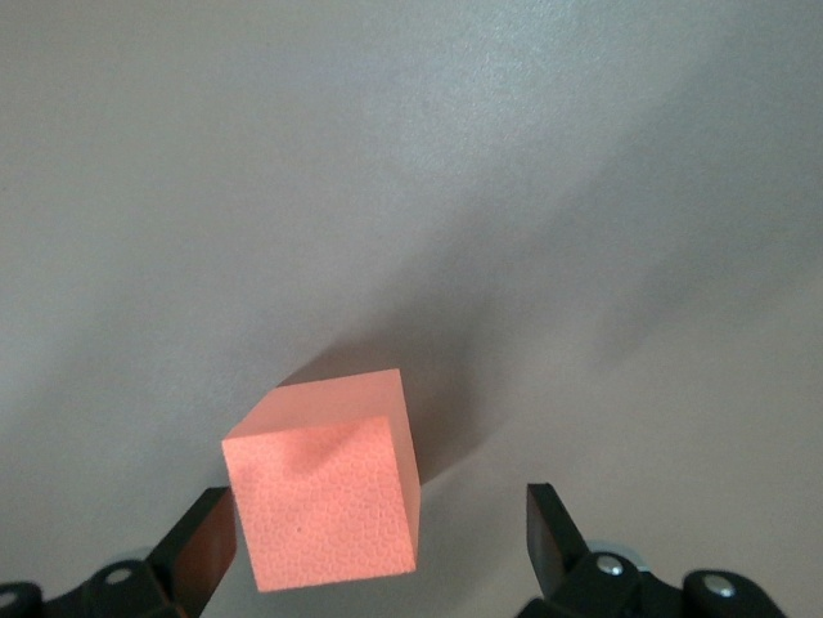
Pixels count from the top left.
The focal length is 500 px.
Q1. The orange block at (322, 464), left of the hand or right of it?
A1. left

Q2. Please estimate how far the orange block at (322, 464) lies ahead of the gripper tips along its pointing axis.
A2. 0.7 cm

